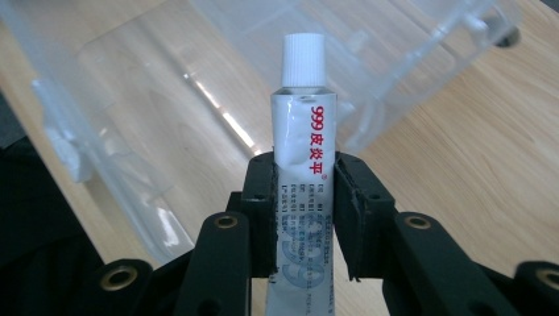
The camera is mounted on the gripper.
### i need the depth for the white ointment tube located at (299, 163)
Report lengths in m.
0.093 metres

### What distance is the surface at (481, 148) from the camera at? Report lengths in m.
0.309 metres

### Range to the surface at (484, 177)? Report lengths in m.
0.297 metres

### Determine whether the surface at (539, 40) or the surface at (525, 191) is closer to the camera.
the surface at (525, 191)

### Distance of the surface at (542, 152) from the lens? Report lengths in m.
0.309 metres

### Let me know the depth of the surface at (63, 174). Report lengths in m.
0.285 metres

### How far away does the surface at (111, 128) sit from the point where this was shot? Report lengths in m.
0.303 metres

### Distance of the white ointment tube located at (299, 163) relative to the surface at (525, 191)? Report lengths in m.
0.320 metres

